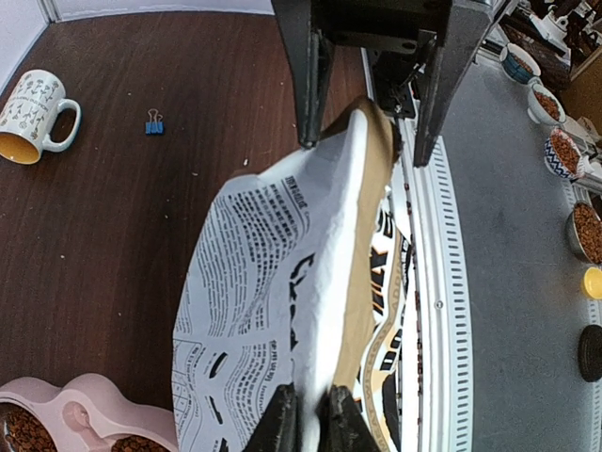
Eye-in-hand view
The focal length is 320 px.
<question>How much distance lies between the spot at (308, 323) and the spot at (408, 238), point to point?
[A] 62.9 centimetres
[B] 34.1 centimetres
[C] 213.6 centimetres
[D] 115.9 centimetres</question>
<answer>[B]</answer>
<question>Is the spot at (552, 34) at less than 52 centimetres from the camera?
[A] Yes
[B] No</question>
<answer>[B]</answer>
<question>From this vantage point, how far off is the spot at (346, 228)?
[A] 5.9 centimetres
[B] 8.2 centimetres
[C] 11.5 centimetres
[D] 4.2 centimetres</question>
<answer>[C]</answer>
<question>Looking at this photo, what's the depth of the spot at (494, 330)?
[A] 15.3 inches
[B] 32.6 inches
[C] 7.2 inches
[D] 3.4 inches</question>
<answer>[A]</answer>
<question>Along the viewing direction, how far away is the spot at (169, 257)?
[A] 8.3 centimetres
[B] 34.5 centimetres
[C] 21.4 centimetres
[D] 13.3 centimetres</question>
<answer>[B]</answer>
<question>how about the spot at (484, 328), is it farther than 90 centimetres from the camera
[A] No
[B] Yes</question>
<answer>[A]</answer>
